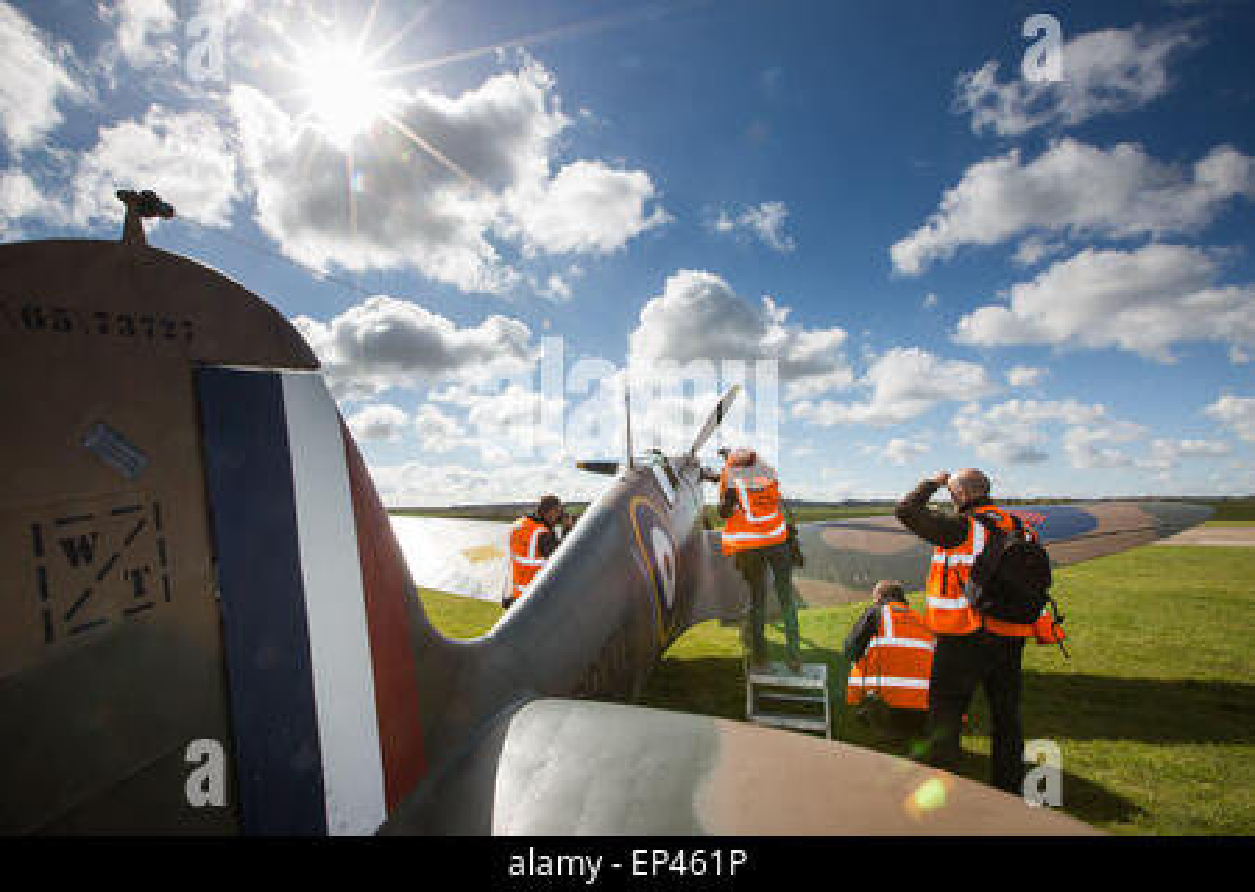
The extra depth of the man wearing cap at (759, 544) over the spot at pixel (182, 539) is 3.10 m.
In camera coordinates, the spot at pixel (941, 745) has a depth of 3.25 m.
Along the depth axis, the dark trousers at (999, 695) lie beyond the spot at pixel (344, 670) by 1.50 m.
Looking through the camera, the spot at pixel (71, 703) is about 1.31 m away.
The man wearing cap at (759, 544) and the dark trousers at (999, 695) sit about 1.78 m from each other.
